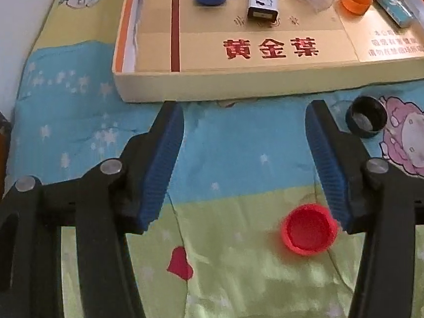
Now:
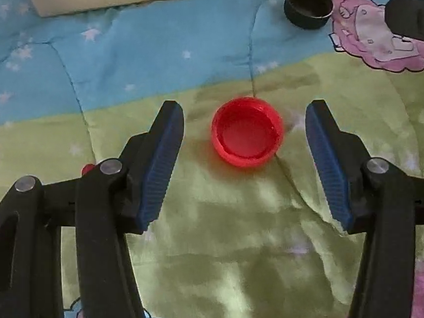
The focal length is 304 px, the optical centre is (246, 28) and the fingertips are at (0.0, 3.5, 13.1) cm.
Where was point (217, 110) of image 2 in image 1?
[289, 212]
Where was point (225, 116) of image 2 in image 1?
[294, 217]
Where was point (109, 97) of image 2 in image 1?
[197, 193]
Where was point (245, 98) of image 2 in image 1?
[311, 203]
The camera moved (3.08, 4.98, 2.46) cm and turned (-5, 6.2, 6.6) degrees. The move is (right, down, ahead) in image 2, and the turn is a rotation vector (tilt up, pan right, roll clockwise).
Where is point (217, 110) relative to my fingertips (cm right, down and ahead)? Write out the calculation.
Same point in image 1: (289, 212)
Lens distortion: too large to triangulate
Depth by eye ≈ 12.7 cm
Right of the camera = (x - centre x) * depth / focal length = (217 - 246) * 12.7 / 304 = -1.2 cm
Down from the camera = (y - centre y) * depth / focal length = (110 - 28) * 12.7 / 304 = 3.4 cm
Offset = (right, down, depth) - fingertips = (-1.2, 3.4, 12.7) - (0.0, 3.5, 13.1) = (-1.2, -0.1, -0.4) cm
Would the fingertips close on that exact spot? yes
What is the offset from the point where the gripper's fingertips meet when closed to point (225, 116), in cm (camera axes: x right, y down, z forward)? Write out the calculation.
Same point in image 1: (294, 217)
Lens distortion: too large to triangulate
Depth by eye ≈ 12.8 cm
Right of the camera = (x - centre x) * depth / focal length = (225 - 246) * 12.8 / 304 = -0.9 cm
Down from the camera = (y - centre y) * depth / focal length = (116 - 28) * 12.8 / 304 = 3.7 cm
Offset = (right, down, depth) - fingertips = (-0.9, 3.7, 12.8) - (0.0, 3.5, 13.1) = (-0.9, 0.2, -0.3) cm
Would the fingertips close on that exact spot? yes
